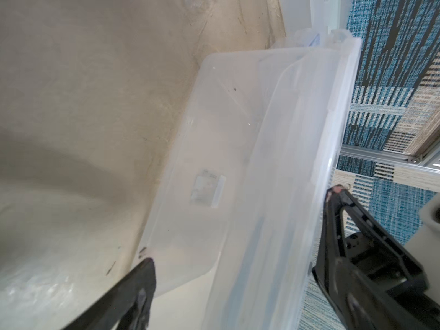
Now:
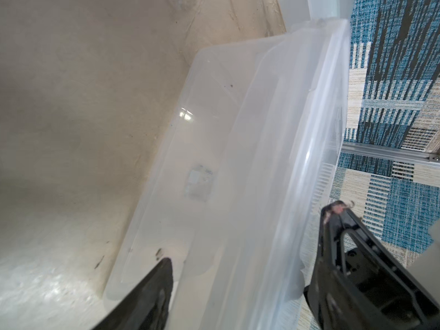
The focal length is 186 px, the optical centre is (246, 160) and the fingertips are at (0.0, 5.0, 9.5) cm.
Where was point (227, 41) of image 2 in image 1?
[235, 47]
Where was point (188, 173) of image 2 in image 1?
[194, 178]
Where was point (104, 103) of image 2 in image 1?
[121, 106]
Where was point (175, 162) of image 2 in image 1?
[185, 166]
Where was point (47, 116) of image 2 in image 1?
[66, 120]
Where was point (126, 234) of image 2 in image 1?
[141, 239]
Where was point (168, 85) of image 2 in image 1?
[180, 88]
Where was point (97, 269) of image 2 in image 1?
[108, 275]
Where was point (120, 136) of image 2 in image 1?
[135, 140]
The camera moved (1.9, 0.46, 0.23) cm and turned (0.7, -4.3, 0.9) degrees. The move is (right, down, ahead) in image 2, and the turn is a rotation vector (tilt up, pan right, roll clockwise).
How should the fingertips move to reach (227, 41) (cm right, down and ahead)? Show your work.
In image 1: (235, 47)
Lens distortion: small
Without the rotation = (235, 47) rotated by (-0.7, 4.3, -0.9) degrees = (247, 50)
Parallax in x = 247 - 227 = 20 px
Pixels from centre = 247 - 246 = 1 px
Depth = (focal length × move right - pixels from centre × move ahead) / parallax = (186 × 1.9 - 1 × 0.23) / 20 = (353.4 - 0.23) / 20 = 353.17 / 20 = 17.7 cm
Right of the camera ≈ -1.7 cm
Down from the camera ≈ -10.6 cm
From the fingertips = (right, down, depth) - fingertips = (-1.7, -10.6, 17.7) - (0.0, 5.0, 9.5) = (-1.7, -15.6, 8.2) cm
Between the fingers? no
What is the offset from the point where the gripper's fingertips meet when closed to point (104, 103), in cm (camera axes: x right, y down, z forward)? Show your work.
In image 1: (121, 106)
Lens distortion: small
Without the rotation = (121, 106) rotated by (-0.7, 4.3, -0.9) degrees = (140, 113)
Parallax in x = 140 - 104 = 36 px
Pixels from centre = 140 - 246 = -106 px
Depth = (focal length × move right - pixels from centre × move ahead) / parallax = (186 × 1.9 - (-106) × 0.23) / 36 = (353.4 - (-24.38)) / 36 = 377.78 / 36 = 10.5 cm
Right of the camera ≈ -8.0 cm
Down from the camera ≈ -3.0 cm
From the fingertips = (right, down, depth) - fingertips = (-8.0, -3.0, 10.5) - (0.0, 5.0, 9.5) = (-8.0, -8.0, 1.0) cm
Between the fingers? no
